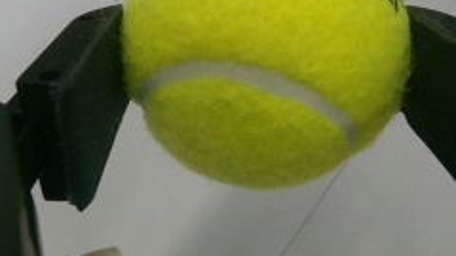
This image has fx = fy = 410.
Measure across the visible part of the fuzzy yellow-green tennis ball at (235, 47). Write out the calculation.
Real size ≈ 6.8 cm
Endpoints: (124, 47), (409, 47)
Apparent size = 409 - 124 = 285 px
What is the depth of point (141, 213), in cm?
19.3
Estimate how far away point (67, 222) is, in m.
0.19
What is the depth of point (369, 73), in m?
0.09
